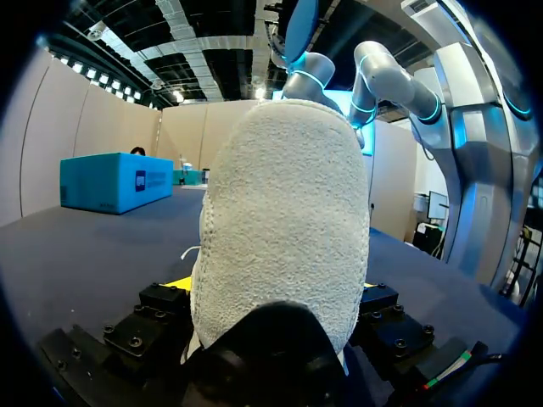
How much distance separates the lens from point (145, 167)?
40.9 centimetres

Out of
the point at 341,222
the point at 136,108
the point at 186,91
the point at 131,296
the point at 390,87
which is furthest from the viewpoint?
the point at 186,91

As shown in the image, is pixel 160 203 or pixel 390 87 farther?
pixel 160 203

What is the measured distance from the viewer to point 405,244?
0.305 meters

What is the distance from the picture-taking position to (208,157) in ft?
7.381

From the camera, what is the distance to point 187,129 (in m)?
2.198

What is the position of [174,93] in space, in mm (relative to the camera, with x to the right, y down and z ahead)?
(-2961, -3541, 4157)

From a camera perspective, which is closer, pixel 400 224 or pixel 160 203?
pixel 160 203

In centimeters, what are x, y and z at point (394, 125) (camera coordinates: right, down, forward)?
(182.8, -121.7, 196.6)

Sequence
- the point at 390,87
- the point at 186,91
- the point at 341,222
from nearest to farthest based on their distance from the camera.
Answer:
the point at 341,222, the point at 390,87, the point at 186,91

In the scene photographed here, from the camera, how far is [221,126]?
2167 millimetres

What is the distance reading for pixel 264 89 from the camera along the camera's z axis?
4.340 metres

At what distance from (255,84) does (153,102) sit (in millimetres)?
3329

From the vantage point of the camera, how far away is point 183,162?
183.9 cm

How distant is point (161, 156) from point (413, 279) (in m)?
2.919

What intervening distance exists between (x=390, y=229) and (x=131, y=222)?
2862mm

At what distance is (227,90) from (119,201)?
5501mm

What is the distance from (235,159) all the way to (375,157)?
258.6 centimetres

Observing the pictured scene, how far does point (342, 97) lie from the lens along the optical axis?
1411 millimetres

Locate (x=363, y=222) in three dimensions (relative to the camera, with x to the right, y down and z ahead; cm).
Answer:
(3.5, 0.6, 6.0)

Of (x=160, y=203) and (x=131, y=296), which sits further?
(x=160, y=203)

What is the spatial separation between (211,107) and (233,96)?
3.212 m

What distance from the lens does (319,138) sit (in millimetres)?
60
